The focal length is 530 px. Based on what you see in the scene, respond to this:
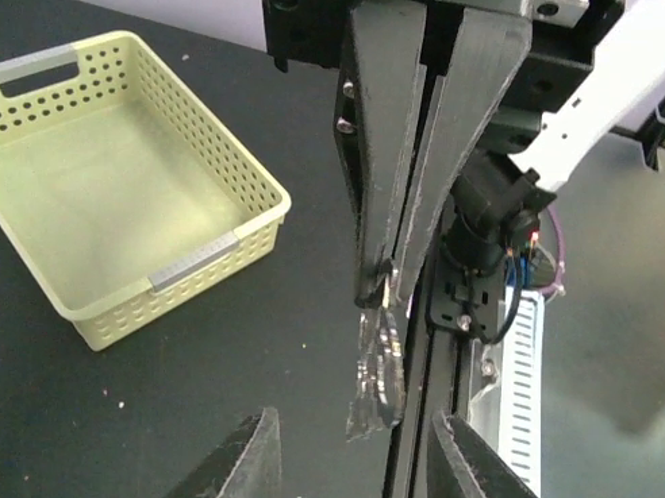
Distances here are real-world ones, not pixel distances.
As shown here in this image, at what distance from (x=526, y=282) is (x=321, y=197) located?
24.2cm

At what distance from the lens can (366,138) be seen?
13.6cm

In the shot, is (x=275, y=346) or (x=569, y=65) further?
(x=275, y=346)

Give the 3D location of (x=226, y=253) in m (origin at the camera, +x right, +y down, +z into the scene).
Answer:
(-0.090, 0.004, 0.454)

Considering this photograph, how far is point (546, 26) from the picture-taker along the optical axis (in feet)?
0.510

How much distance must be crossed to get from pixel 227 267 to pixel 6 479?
0.770 feet

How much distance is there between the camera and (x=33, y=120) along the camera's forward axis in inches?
22.55

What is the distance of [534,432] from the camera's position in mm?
472

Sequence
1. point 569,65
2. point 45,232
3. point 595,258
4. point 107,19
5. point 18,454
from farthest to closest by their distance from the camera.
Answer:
1. point 107,19
2. point 595,258
3. point 45,232
4. point 18,454
5. point 569,65

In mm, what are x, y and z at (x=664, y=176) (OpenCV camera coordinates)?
(464, -102, 719)

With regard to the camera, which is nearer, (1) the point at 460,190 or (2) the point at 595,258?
(1) the point at 460,190

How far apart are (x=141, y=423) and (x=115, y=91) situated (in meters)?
0.384

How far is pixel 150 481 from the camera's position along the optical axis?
0.405 m

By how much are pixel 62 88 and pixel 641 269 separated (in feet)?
2.243

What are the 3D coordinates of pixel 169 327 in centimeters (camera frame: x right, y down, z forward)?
(-14.6, 7.1, 48.0)

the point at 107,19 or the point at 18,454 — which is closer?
the point at 18,454

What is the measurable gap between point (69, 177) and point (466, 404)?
0.459 m

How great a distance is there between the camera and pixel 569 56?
0.515 ft

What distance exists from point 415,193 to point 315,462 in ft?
1.155

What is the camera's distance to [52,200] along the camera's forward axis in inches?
21.20

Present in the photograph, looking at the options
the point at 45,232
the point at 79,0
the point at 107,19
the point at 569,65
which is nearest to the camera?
the point at 569,65

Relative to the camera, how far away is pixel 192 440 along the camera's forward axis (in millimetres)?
427

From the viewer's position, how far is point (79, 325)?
402 mm
